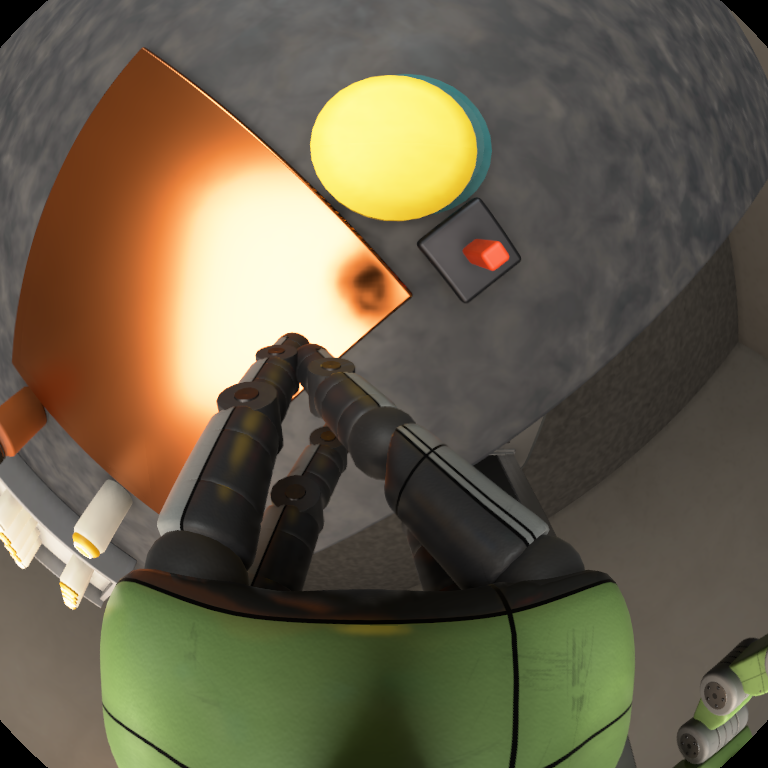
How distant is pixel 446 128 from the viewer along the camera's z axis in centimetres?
12.6

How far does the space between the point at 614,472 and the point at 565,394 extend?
1.856 metres

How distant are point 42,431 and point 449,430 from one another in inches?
24.53

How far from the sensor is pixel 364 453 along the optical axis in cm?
7.1

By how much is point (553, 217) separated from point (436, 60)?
157mm

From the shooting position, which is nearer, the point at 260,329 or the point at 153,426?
the point at 260,329

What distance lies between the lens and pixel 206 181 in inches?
6.52

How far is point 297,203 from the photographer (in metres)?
0.182

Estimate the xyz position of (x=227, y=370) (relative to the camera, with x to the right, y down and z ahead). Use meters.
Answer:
(-0.133, -0.011, 0.239)

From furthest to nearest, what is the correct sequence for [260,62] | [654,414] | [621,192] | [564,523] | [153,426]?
[564,523] > [654,414] > [153,426] > [621,192] > [260,62]

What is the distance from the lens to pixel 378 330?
0.238m

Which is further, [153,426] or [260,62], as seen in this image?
[153,426]

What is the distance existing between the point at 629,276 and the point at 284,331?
32.0 cm

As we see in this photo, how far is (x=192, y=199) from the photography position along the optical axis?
0.170m

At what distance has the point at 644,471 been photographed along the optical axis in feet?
4.408

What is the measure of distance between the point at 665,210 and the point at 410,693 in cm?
38.7

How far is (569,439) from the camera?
1.343 meters

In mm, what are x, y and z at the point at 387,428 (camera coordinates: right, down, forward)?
(1, 10, 71)

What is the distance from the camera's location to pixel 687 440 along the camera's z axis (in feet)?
3.939

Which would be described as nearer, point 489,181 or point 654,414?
point 489,181

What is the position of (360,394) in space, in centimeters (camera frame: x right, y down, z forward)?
(-0.6, 0.3, 8.4)

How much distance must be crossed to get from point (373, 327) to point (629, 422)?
178.8cm

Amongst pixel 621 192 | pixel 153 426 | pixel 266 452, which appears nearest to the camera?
pixel 266 452
